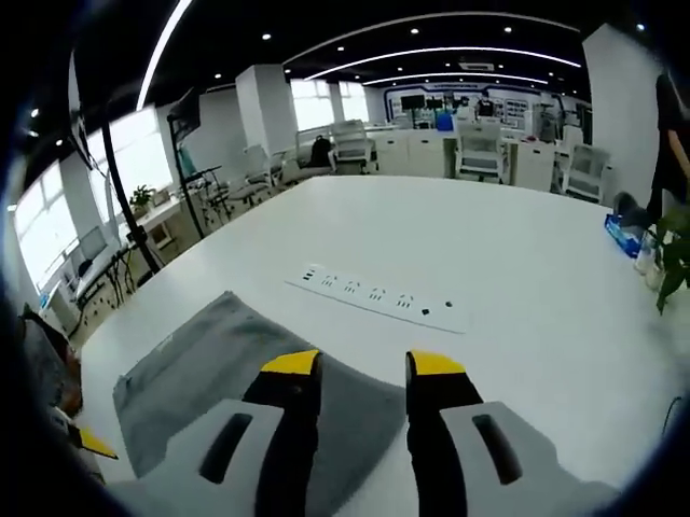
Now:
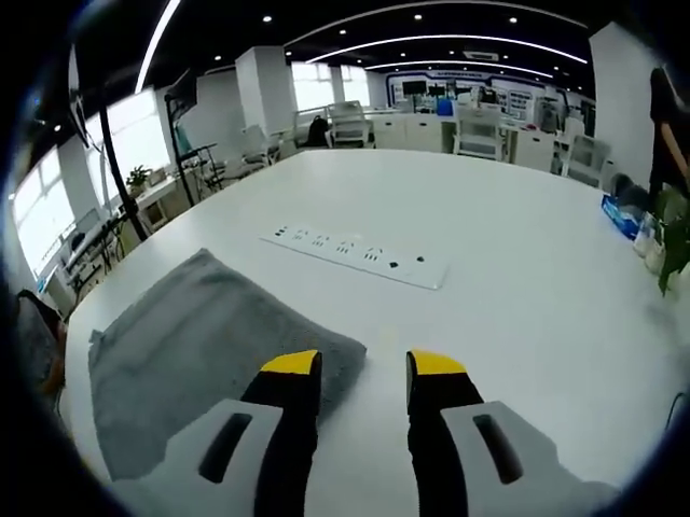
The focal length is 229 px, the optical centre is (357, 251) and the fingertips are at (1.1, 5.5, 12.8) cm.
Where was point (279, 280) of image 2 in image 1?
[315, 330]
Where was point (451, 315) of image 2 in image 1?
[478, 357]
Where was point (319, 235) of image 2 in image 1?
[350, 281]
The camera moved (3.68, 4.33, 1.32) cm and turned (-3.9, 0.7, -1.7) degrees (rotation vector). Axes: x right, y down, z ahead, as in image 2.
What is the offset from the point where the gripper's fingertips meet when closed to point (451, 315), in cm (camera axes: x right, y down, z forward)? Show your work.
Match in image 1: (478, 357)
Lens distortion: too large to triangulate
Estimated depth: about 19.9 cm
Right of the camera: about 8.9 cm
Down from the camera: about 6.0 cm
Offset = (right, down, depth) - fingertips = (8.9, 6.0, 19.9) - (1.1, 5.5, 12.8) = (7.8, 0.5, 7.1) cm
Between the fingers? no
